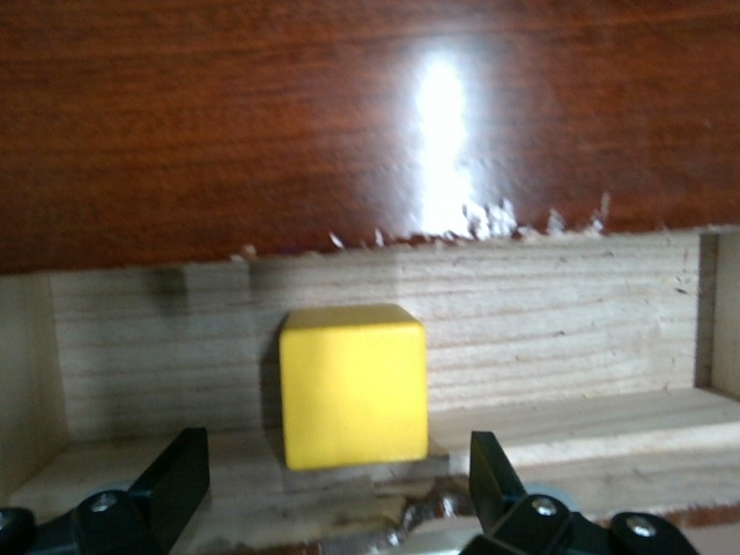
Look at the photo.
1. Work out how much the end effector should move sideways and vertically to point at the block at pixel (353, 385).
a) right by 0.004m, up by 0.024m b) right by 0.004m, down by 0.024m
a) right by 0.004m, up by 0.024m
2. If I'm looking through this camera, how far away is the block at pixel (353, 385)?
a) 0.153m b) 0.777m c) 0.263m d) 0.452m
a) 0.153m
